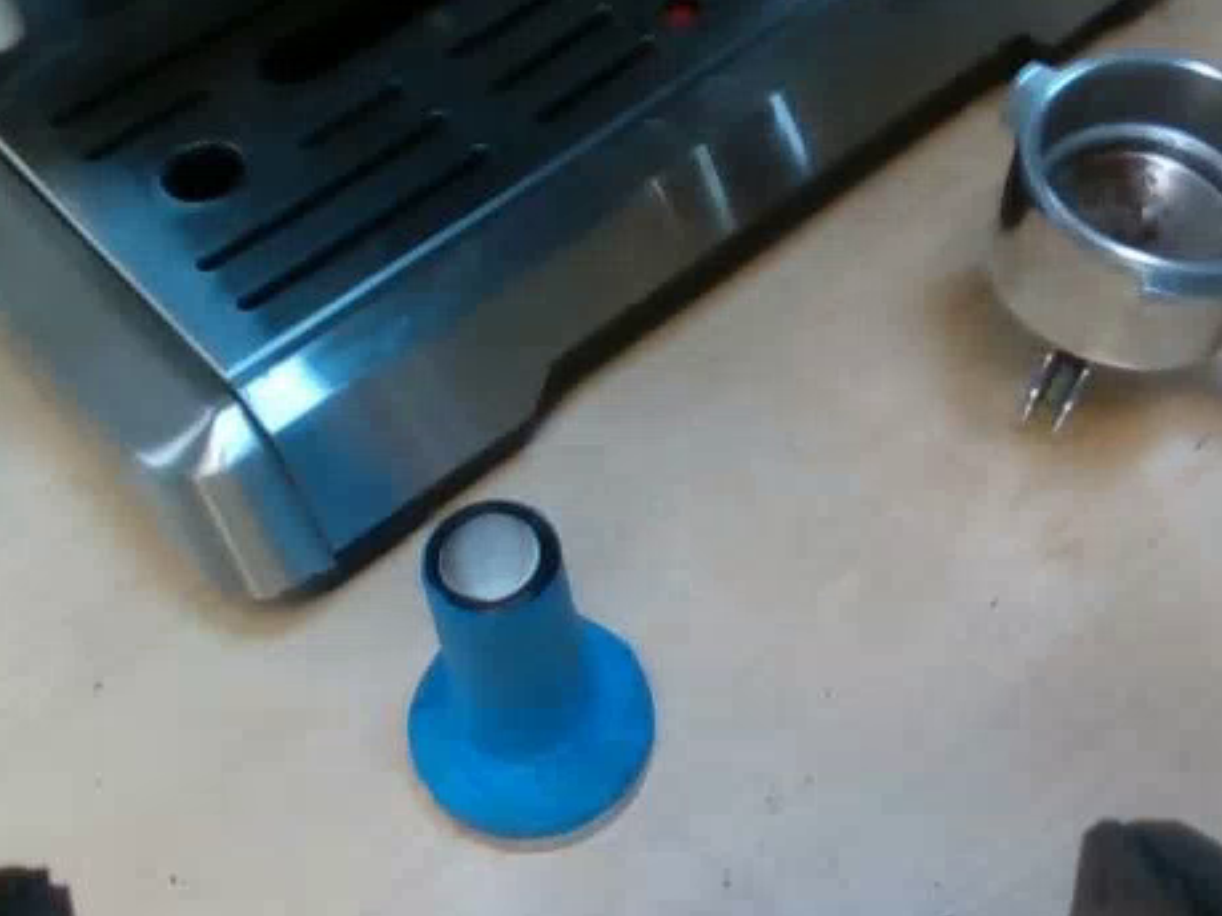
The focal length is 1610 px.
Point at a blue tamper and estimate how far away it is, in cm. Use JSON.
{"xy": [523, 693], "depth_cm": 29.7}
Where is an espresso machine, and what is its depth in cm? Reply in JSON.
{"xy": [469, 185], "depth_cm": 35.0}
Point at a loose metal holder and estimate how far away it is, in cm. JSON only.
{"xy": [1159, 198], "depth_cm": 34.1}
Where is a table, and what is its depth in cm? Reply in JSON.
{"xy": [866, 720], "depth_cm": 33.3}
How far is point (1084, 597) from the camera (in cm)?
34.3
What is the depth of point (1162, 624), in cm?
33.8
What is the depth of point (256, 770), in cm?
34.3
